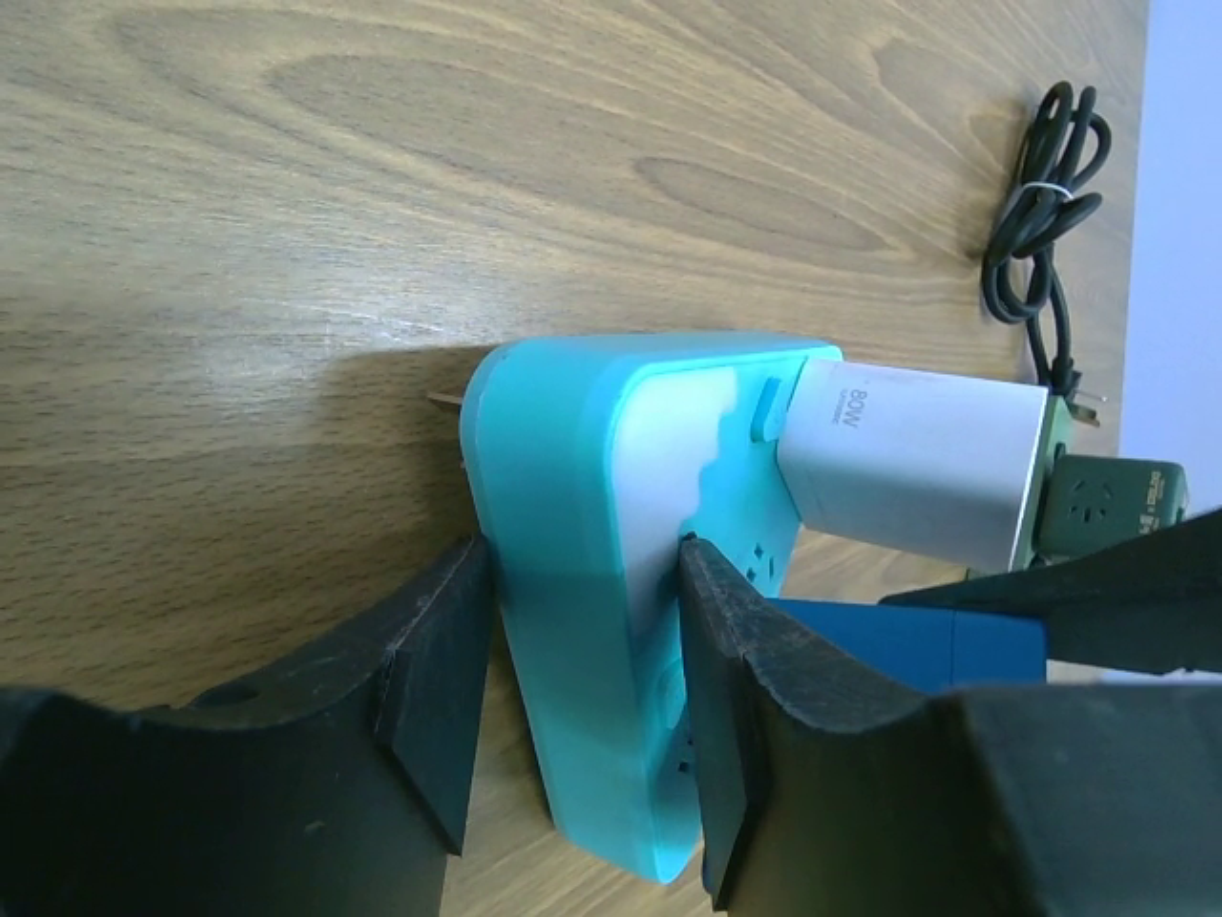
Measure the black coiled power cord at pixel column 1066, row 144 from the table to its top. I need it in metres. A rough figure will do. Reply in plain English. It's 0.04 metres tall.
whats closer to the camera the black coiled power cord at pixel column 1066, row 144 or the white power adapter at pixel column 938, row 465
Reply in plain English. The white power adapter is nearer.
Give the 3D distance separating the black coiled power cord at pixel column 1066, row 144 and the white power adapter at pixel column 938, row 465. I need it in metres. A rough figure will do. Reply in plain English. About 0.36 metres, straight-line.
